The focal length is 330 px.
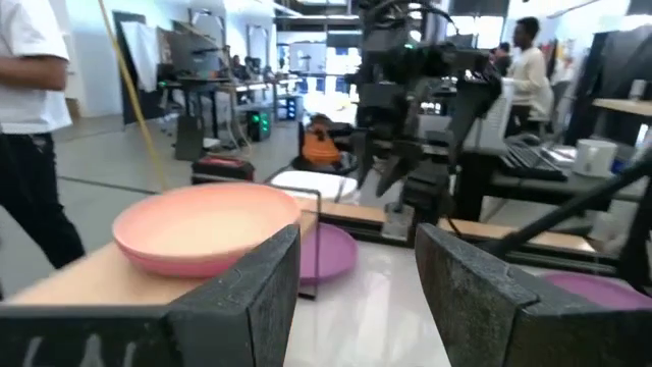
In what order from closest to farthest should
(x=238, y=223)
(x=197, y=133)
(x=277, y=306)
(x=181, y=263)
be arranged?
(x=277, y=306) → (x=181, y=263) → (x=238, y=223) → (x=197, y=133)

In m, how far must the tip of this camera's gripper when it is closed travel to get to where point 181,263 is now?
0.237

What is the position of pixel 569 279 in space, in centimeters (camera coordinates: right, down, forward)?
(40.4, 15.6, 54.6)

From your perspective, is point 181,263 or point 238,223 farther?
point 238,223

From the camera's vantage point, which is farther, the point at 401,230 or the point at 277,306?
the point at 401,230

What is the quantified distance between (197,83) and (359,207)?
403.0 cm

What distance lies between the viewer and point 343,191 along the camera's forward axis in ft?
4.719

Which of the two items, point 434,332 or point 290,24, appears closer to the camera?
point 434,332

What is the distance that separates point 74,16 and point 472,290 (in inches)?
253.93

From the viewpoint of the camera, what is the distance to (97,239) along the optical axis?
2252 mm

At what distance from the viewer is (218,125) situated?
4502 mm

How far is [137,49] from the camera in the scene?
4855mm

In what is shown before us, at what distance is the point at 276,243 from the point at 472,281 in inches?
1.97

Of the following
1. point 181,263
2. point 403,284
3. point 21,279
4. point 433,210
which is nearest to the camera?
point 181,263

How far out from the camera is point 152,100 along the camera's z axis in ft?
16.428

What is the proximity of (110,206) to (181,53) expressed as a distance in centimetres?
237.7

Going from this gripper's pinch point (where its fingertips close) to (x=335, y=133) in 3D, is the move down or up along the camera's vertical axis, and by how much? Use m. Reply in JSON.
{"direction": "up", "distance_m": 0.100}

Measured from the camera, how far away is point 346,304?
50.9cm

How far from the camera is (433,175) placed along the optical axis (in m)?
0.626

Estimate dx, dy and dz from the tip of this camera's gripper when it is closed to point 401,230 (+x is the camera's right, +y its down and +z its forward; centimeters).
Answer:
(14.4, 7.4, 58.5)

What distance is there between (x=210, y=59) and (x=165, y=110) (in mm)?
1255

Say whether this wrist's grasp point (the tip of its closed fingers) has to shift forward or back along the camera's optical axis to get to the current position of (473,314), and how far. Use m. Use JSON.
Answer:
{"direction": "back", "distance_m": 0.039}

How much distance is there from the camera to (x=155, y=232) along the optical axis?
36.2 cm

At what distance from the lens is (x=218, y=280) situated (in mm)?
70

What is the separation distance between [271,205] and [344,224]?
341 millimetres

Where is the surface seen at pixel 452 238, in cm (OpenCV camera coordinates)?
(3.5, 1.4, 9.2)

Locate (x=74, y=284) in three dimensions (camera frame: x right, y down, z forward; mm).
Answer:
(-228, 88, 293)
